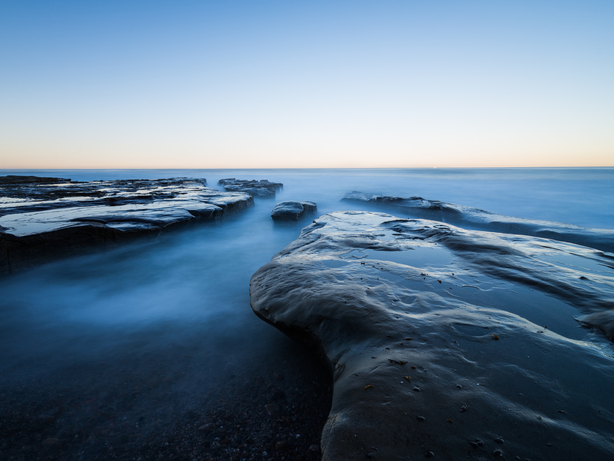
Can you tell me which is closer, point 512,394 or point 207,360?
point 512,394

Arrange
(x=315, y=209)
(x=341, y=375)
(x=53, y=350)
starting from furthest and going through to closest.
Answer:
(x=315, y=209), (x=53, y=350), (x=341, y=375)

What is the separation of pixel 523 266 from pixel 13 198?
42.3 feet

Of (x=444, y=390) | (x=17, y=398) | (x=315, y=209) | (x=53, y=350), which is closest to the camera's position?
(x=444, y=390)

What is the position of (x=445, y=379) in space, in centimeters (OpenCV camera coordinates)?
(74, 80, 136)

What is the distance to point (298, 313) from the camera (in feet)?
7.18

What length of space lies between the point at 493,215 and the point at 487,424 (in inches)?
336

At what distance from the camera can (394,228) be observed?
16.7ft

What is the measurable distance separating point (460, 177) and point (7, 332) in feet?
131

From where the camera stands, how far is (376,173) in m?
67.6

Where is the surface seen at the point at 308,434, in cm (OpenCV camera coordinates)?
(1, 132, 166)

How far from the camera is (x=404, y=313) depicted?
2.02m

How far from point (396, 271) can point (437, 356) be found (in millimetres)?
1391

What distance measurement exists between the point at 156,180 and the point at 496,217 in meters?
21.9

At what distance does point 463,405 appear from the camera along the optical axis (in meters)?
1.20

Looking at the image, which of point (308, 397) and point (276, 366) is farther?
point (276, 366)

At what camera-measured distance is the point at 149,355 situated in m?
2.45

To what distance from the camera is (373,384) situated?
1.37 metres

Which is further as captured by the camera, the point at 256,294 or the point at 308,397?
the point at 256,294

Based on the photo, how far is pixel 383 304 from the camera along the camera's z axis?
2.13 metres

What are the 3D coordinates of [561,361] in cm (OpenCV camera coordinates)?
(149, 77, 148)

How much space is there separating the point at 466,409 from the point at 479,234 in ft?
13.0

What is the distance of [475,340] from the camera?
5.47 ft
